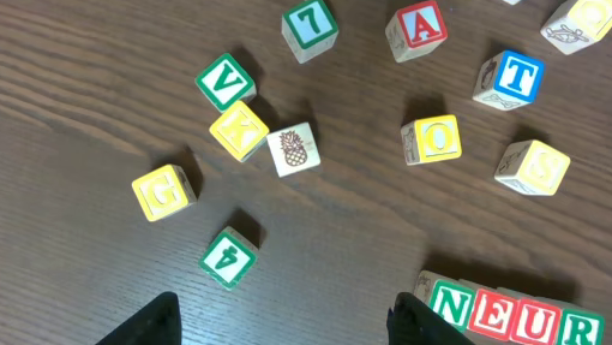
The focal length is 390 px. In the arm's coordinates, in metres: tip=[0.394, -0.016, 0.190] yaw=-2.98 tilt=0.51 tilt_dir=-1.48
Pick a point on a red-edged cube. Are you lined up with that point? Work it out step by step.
Red-edged cube: pixel (493, 313)
Going straight down, the gripper lands at: (269, 237)
Error right in the picture ≈ 0.152 m
Error up in the picture ≈ -0.047 m
Picture right, in the arm's axes = (cos(yaw), sin(yaw)) = (cos(-2.98), sin(-2.98)) = (-0.987, -0.161)
Picture up, in the arm's axes = (-sin(yaw), cos(yaw)) = (0.161, -0.987)
Move = error right × picture right + error up × picture up = 0.152 × (-0.987, -0.161) + (-0.047) × (0.161, -0.987) = (-0.158, 0.022) m
Goal = tip + move = (0.394, -0.016) + (-0.158, 0.022) = (0.236, 0.006) m
Distance to move = √((-0.158)² + 0.022²) = 0.160 m
Lined up (within 0.02 m)? 0.160 ≥ 0.02, so no
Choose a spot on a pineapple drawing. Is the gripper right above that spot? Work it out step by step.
Pineapple drawing: pixel (294, 150)
Going straight down, the gripper lands at: (269, 237)
Error right in the picture ≈ 0.015 m
Error up in the picture ≈ 0.061 m
Picture right, in the arm's axes = (cos(yaw), sin(yaw)) = (cos(-2.98), sin(-2.98)) = (-0.987, -0.161)
Picture up, in the arm's axes = (-sin(yaw), cos(yaw)) = (0.161, -0.987)
Move = error right × picture right + error up × picture up = 0.015 × (-0.987, -0.161) + 0.061 × (0.161, -0.987) = (-0.005, -0.063) m
Goal = tip + move = (0.394, -0.016) + (-0.005, -0.063) = (0.389, -0.079) m
Distance to move = √((-0.005)² + (-0.063)²) = 0.063 m
Lined up (within 0.02 m)? 0.063 ≥ 0.02, so no
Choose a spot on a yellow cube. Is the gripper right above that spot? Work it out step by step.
Yellow cube: pixel (238, 129)
Going straight down, the gripper lands at: (269, 237)
Error right in the picture ≈ -0.023 m
Error up in the picture ≈ 0.076 m
Picture right, in the arm's axes = (cos(yaw), sin(yaw)) = (cos(-2.98), sin(-2.98)) = (-0.987, -0.161)
Picture up, in the arm's axes = (-sin(yaw), cos(yaw)) = (0.161, -0.987)
Move = error right × picture right + error up × picture up = -0.023 × (-0.987, -0.161) + 0.076 × (0.161, -0.987) = (0.035, -0.071) m
Goal = tip + move = (0.394, -0.016) + (0.035, -0.071) = (0.429, -0.087) m
Distance to move = √(0.035² + (-0.071)²) = 0.079 m
Lined up (within 0.02 m)? 0.079 ≥ 0.02, so no
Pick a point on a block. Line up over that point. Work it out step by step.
Block: pixel (585, 18)
Going straight down, the gripper lands at: (269, 237)
Error right in the picture ≈ 0.218 m
Error up in the picture ≈ 0.158 m
Picture right, in the arm's axes = (cos(yaw), sin(yaw)) = (cos(-2.98), sin(-2.98)) = (-0.987, -0.161)
Picture up, in the arm's axes = (-sin(yaw), cos(yaw)) = (0.161, -0.987)
Move = error right × picture right + error up × picture up = 0.218 × (-0.987, -0.161) + 0.158 × (0.161, -0.987) = (-0.190, -0.191) m
Goal = tip + move = (0.394, -0.016) + (-0.190, -0.191) = (0.204, -0.207) m
Distance to move = √((-0.190)² + (-0.191)²) = 0.269 m
Already lined up (within 0.02 m)? 0.269 ≥ 0.02, so no
